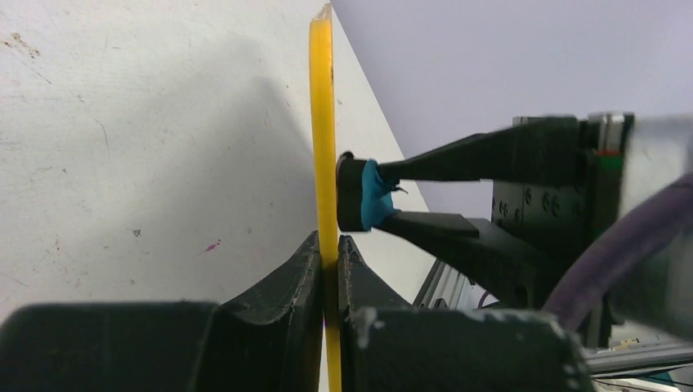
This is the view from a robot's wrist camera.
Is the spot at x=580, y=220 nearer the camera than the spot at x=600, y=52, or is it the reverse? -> spot at x=580, y=220
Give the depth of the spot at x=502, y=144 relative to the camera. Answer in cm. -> 13.2
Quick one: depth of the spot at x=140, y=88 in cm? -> 26.2
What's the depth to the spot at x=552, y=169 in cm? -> 11.3
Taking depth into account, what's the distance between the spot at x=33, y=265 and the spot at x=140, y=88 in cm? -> 14.6
